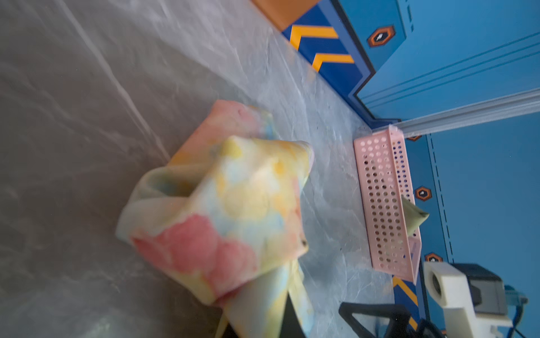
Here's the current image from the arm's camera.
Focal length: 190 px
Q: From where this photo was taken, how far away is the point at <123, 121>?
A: 13.1 centimetres
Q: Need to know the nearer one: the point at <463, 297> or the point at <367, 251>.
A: The point at <463, 297>
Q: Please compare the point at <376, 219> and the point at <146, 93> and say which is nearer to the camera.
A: The point at <146, 93>
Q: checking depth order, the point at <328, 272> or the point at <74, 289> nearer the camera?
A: The point at <74, 289>
